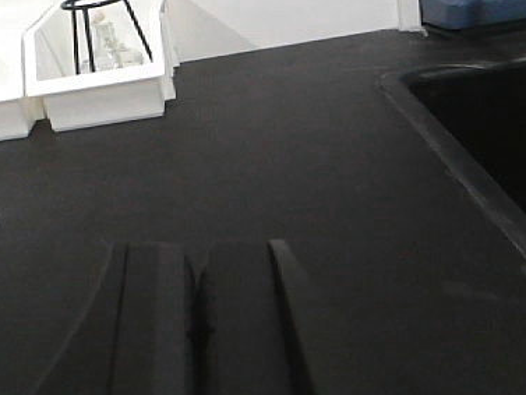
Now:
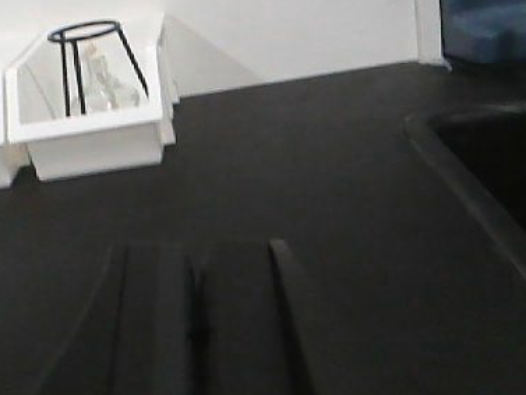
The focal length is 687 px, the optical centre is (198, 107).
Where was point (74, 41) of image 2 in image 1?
[85, 8]
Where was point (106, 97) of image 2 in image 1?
[113, 58]
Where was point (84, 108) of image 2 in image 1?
[93, 67]
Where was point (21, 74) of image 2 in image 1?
[37, 38]
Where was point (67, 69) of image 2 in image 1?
[78, 33]
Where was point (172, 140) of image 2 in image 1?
[173, 96]
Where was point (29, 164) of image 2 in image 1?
[44, 116]
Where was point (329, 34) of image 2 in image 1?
[317, 5]
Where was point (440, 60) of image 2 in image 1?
[418, 27]
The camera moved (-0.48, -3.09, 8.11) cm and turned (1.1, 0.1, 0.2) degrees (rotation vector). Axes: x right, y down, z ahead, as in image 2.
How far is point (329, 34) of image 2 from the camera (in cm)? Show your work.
In image 1: (317, 5)
Lens distortion: small
With the camera's turn undone = (317, 5) rotated by (-1.1, -0.1, -0.2) degrees = (315, 18)
Parallax in y = 18 - 34 = -16 px
Pixels from centre = 18 - 107 = -89 px
Depth = (focal length * move down - pixels from centre * move ahead) / parallax = (687 * (-3.09) - (-89) * 8.11) / (-16) = (-2122.83 - (-721.79)) / (-16) = -1401.04 / (-16) = 87.6 cm
